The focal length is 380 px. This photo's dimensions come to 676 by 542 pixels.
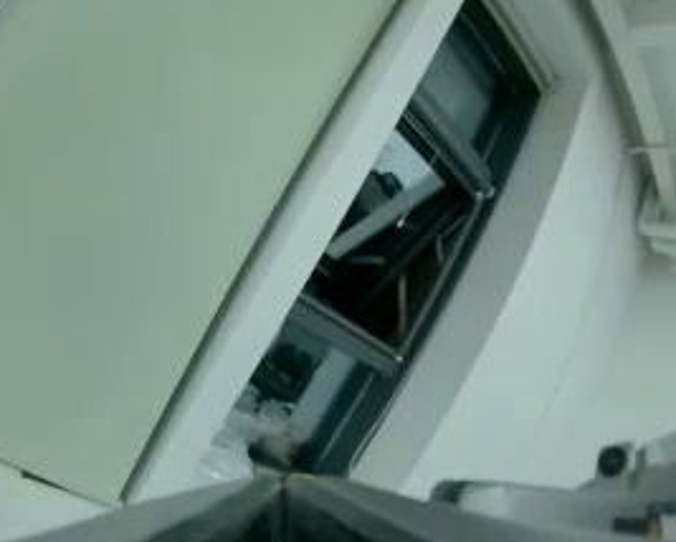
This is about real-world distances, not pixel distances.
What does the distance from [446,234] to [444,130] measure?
421 millimetres

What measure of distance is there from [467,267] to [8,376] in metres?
1.43

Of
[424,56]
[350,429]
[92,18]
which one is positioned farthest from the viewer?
[350,429]

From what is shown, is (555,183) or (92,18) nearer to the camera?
(92,18)

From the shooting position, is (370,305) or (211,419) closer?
(211,419)

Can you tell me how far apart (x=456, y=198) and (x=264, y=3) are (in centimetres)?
105.3

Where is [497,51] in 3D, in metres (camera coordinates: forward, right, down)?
(1.522, 0.711, -0.942)

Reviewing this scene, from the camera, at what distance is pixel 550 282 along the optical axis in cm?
141.4

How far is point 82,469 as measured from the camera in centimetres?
63.9

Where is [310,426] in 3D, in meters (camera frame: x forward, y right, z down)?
(1.497, -0.102, 0.645)

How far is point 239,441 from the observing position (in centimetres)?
114.7

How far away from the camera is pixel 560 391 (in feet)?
5.58

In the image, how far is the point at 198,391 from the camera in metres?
0.71

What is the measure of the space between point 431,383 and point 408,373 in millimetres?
102

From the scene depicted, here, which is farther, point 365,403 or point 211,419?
point 365,403

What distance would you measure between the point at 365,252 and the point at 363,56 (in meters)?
0.95

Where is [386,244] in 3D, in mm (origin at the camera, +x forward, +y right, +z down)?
(1687, 212, -117)

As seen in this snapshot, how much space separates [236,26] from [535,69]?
1.36 m

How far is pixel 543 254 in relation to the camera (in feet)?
4.41

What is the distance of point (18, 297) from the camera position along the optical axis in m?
0.56

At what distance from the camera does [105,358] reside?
0.65 meters

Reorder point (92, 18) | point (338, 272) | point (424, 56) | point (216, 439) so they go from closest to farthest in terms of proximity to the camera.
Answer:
point (92, 18)
point (424, 56)
point (216, 439)
point (338, 272)

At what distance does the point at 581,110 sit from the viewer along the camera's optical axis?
139.4cm
